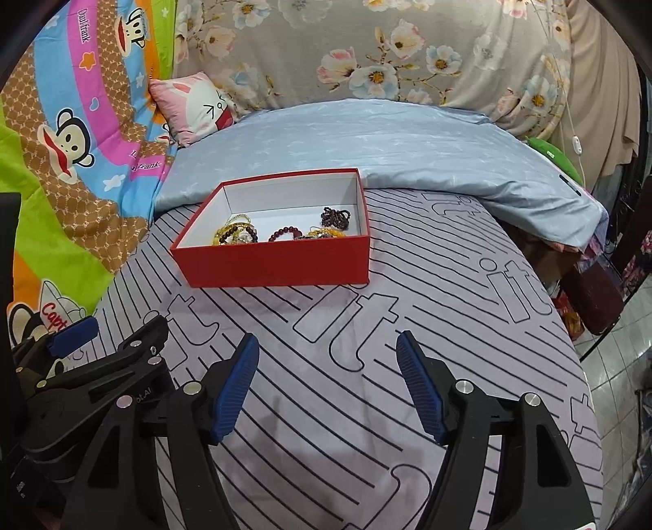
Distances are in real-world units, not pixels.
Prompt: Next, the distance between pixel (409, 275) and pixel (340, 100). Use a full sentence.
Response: The distance of pixel (409, 275) from pixel (340, 100) is about 103 centimeters.

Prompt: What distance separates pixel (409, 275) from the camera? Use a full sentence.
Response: Pixel (409, 275) appears at a camera distance of 28 centimeters.

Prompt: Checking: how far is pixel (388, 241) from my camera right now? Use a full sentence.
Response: The camera is separated from pixel (388, 241) by 33 centimeters.

